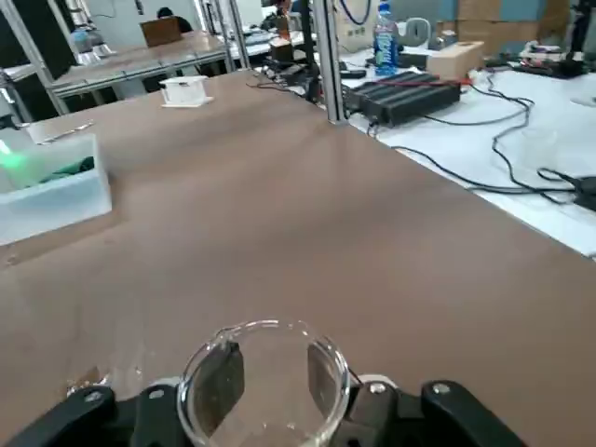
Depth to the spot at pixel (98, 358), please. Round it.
Roughly 0.45 m from the viewpoint.
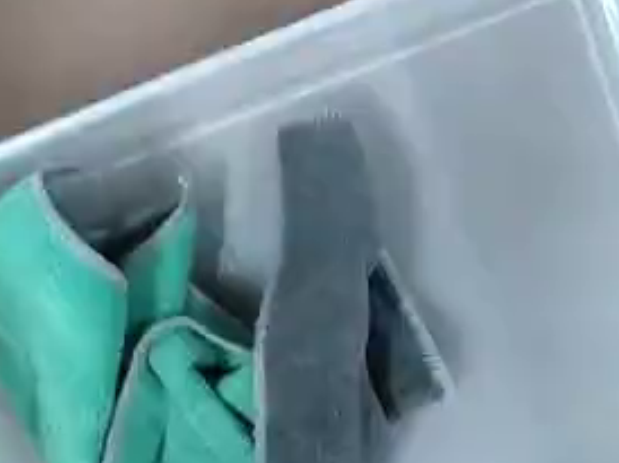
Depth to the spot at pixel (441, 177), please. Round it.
Roughly 0.36 m from the viewpoint.
